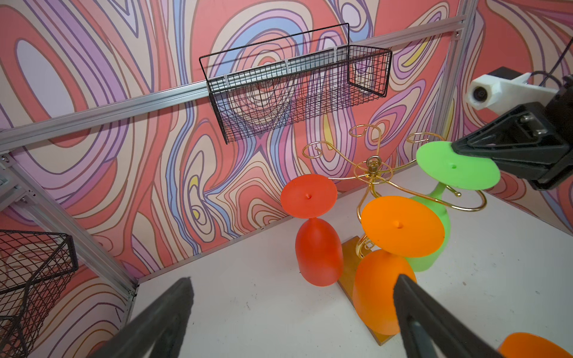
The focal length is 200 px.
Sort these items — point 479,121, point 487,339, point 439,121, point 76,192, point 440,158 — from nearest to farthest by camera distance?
1. point 440,158
2. point 487,339
3. point 76,192
4. point 479,121
5. point 439,121

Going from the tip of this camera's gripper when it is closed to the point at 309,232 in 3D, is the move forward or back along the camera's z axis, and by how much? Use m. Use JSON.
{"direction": "forward", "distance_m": 0.211}

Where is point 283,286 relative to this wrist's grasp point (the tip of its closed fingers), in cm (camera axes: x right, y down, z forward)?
(-1.1, 22.3, 43.5)

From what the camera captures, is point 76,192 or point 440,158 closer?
point 440,158

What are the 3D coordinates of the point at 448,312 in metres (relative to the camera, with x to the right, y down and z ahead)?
(0.056, 0.045, 0.070)

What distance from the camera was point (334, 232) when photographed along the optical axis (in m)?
0.320

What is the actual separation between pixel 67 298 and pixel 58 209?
0.196 m

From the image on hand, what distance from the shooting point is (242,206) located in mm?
670

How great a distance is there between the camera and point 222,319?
493mm

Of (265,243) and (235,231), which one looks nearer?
(265,243)

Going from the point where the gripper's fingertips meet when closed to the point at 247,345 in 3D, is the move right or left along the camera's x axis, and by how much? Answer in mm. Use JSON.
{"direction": "left", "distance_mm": 89}

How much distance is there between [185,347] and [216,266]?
0.627ft

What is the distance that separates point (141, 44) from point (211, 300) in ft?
1.929

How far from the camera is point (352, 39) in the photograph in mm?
558

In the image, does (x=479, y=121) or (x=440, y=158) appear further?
(x=479, y=121)

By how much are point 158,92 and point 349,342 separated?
2.110ft

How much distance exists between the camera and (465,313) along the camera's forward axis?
0.417 metres

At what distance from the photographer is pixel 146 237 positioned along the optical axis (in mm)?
602

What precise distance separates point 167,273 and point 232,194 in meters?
0.304

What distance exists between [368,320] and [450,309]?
29.1 centimetres

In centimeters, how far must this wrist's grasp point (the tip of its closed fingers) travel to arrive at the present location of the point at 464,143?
26.1

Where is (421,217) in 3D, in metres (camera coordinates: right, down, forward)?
(0.139, 0.040, 0.209)

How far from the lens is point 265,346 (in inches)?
17.08

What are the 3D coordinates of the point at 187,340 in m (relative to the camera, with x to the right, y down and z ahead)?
(-0.238, 0.363, 0.471)

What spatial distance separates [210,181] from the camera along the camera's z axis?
0.598 m

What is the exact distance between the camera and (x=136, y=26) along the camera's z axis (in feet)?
1.321

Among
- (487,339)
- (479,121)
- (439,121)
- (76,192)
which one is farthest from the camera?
(439,121)
